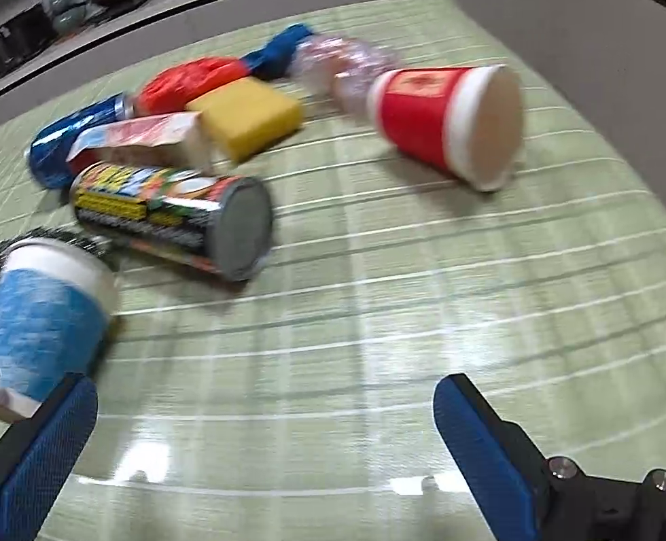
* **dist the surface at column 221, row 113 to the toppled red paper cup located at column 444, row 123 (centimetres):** 18.5
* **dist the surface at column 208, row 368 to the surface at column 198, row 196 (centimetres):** 8.3
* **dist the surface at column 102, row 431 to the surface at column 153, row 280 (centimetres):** 9.7
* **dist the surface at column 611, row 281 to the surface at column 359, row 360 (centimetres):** 13.5
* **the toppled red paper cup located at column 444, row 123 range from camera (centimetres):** 20.8
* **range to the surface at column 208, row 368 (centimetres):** 18.4
